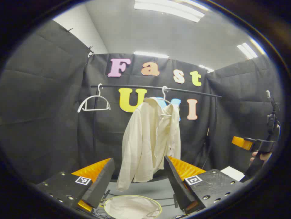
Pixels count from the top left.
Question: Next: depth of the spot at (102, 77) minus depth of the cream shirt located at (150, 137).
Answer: Around 58.9 cm, I think.

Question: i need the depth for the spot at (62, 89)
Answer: I'd estimate 74.0 cm.

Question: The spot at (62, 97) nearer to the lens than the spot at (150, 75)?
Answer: yes

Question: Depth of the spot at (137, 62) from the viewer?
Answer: 119.0 cm or so.

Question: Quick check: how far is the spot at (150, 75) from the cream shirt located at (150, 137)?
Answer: Around 96.5 cm.

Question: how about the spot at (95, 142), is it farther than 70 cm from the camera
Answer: yes

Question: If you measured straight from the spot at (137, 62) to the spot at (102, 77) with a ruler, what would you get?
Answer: Estimated: 53.5 cm.

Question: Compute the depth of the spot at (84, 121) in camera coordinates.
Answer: 104.0 cm.

